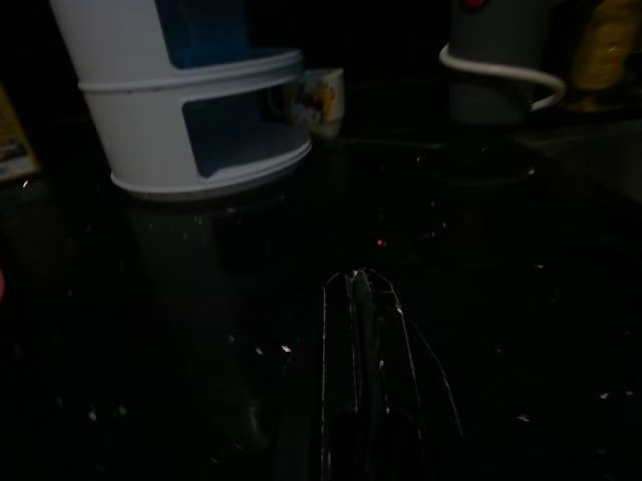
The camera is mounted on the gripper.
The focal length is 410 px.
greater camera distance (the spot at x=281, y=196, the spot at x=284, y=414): the spot at x=281, y=196
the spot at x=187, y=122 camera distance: 374 millimeters
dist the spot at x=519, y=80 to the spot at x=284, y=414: 524 millimeters
